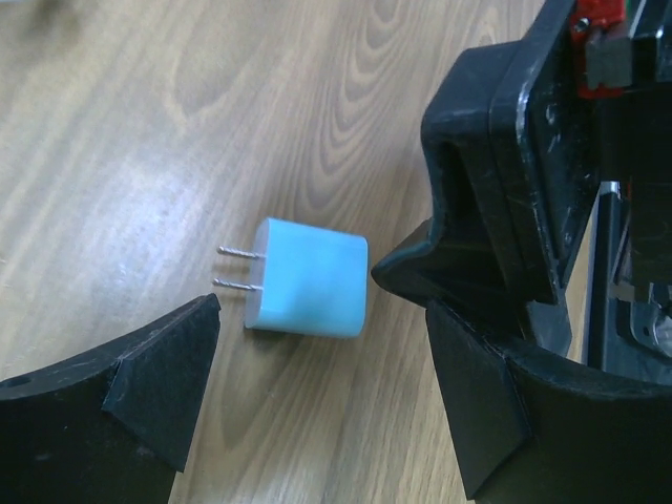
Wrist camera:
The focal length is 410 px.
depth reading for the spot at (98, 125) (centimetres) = 16
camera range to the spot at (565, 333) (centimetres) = 12
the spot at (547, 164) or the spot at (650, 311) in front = spot at (547, 164)
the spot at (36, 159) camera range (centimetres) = 15
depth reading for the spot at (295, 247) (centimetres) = 16
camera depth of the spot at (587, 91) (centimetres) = 8
